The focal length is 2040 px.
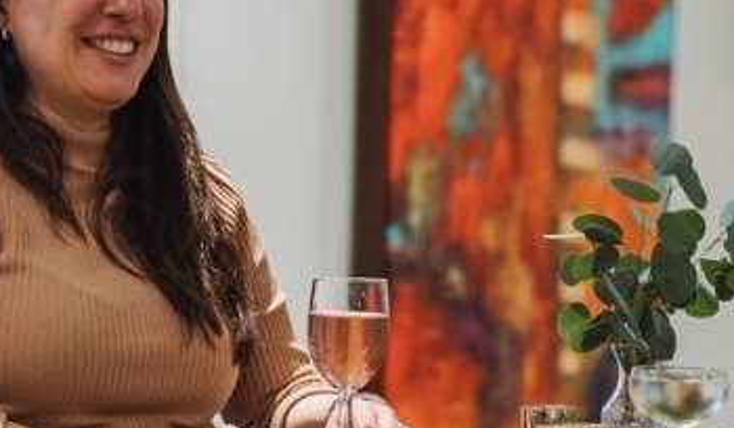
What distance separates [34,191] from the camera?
2336 mm

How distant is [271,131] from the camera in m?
3.73

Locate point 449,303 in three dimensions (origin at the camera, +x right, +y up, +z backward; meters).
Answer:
(0.17, -0.18, -4.07)

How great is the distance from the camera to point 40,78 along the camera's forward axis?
7.98 feet

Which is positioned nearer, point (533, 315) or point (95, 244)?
point (95, 244)

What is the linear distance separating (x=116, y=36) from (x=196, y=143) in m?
0.21

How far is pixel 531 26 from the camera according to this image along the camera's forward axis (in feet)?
14.0

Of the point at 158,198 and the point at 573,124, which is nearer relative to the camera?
the point at 158,198

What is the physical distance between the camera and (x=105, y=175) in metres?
2.43

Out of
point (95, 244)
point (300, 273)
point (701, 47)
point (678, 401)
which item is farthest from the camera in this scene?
point (701, 47)

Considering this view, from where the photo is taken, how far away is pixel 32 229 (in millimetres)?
2322

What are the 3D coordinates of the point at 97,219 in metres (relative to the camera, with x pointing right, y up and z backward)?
(-0.31, -0.01, -2.38)

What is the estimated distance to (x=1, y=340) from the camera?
226 centimetres

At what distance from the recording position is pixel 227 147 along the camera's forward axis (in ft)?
11.9

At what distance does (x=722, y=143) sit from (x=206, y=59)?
168 cm

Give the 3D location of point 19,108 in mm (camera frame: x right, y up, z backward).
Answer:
(-404, 123, -2415)

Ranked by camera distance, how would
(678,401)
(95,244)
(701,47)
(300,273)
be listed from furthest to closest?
(701,47) > (300,273) > (95,244) > (678,401)

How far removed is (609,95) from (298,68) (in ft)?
3.17

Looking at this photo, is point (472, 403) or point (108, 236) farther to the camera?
point (472, 403)

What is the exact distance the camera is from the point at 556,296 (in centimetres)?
432

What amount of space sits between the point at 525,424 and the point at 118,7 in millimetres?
677

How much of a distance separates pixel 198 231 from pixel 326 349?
32 centimetres

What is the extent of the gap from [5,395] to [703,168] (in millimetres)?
2812
